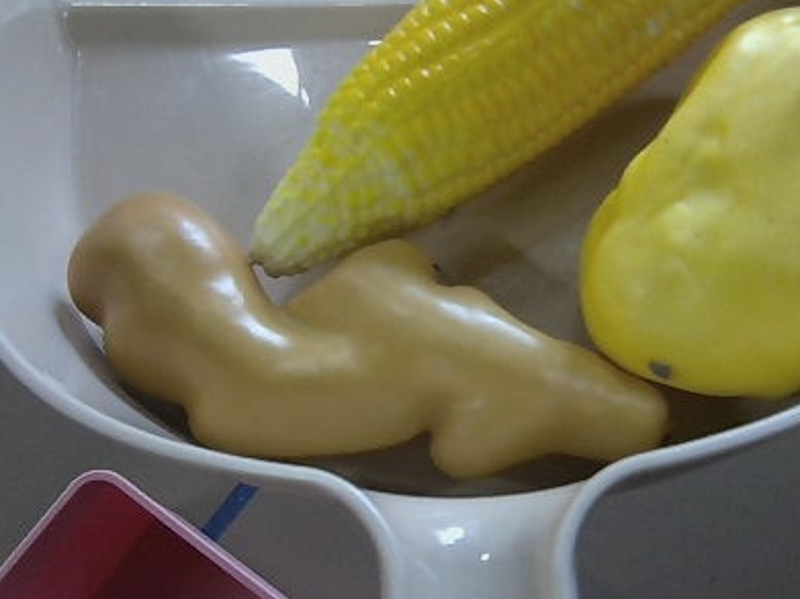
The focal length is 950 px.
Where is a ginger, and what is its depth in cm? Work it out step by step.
Pixel: (381, 356)
Endpoints: (73, 297), (663, 416)
Span in the image = √((663 − 73)² + (416 − 297)²) = 602 px
Physical span ≈ 11.1 cm
Depth = focal length × physical span / span in the image = 950 × 11.1 / 602 = 17.5 cm
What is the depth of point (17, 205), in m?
0.195
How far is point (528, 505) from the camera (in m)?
0.135
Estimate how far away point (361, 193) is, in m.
0.186
